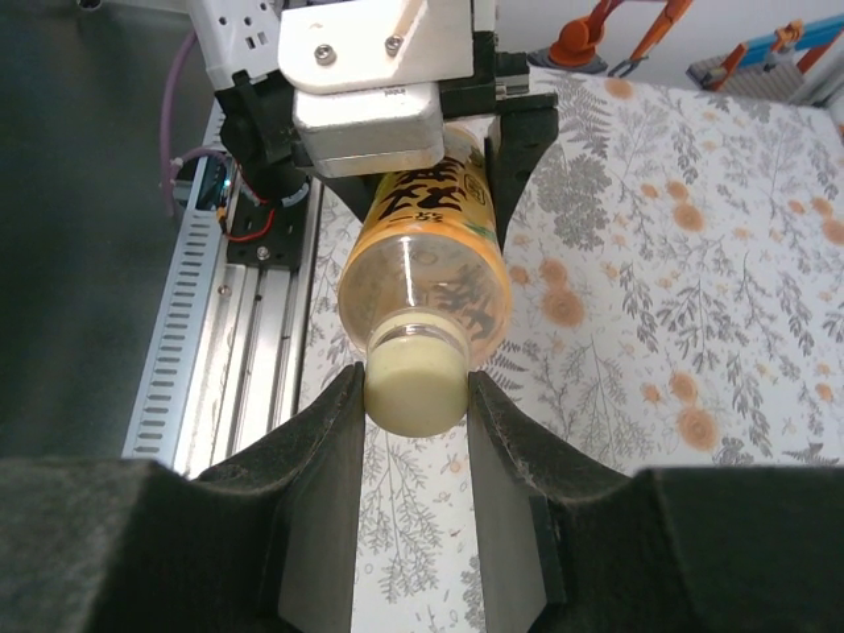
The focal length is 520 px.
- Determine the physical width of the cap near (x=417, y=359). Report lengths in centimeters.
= 2.7
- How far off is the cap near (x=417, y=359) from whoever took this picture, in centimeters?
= 13.8
